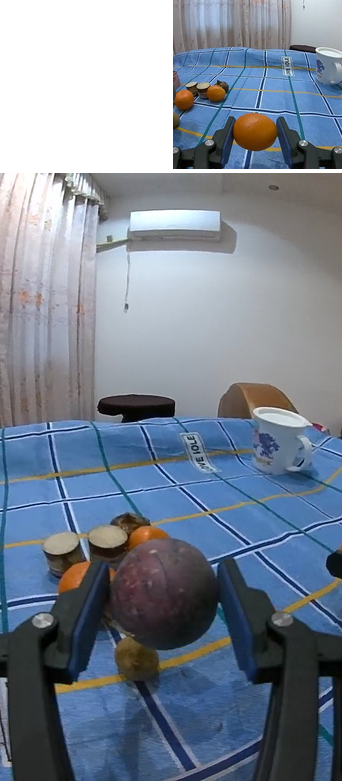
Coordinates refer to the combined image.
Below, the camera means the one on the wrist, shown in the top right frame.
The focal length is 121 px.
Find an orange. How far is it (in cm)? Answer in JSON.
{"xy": [254, 131], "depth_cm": 9.3}
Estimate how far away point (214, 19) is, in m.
1.169
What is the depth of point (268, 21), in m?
1.837
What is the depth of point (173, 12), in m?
0.787
